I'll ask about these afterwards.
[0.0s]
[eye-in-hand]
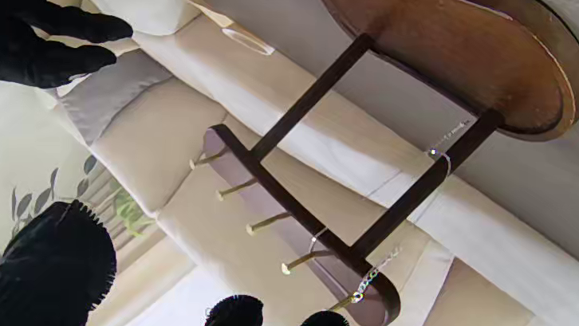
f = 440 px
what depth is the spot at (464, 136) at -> 13.3 inches.
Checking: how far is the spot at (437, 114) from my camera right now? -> 17.4 inches.
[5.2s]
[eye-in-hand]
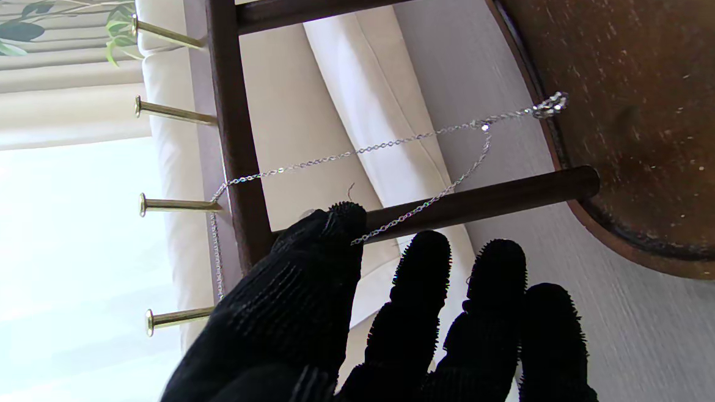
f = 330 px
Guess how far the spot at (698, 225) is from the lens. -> 4.0 inches.
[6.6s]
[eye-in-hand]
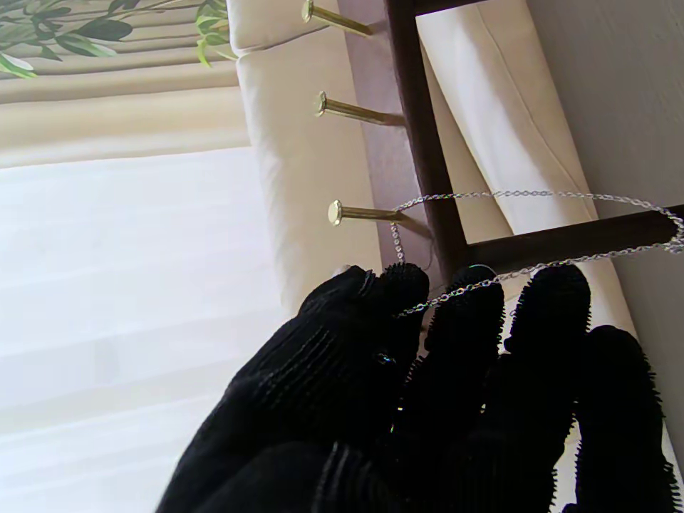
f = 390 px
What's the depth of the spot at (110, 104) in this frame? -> 16.0 inches.
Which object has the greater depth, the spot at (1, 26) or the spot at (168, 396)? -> The spot at (1, 26).
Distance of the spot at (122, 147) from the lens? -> 15.4 inches.
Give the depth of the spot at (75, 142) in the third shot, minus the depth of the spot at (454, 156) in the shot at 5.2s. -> 2.4 inches.
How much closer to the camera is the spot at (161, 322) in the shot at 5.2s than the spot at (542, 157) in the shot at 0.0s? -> 7.9 inches.
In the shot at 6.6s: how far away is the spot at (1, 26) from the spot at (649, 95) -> 24.0 inches.
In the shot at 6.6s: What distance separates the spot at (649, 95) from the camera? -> 9.4 inches.
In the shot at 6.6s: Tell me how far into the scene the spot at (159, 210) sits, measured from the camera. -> 14.4 inches.
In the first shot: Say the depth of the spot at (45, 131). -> 30.8 inches.
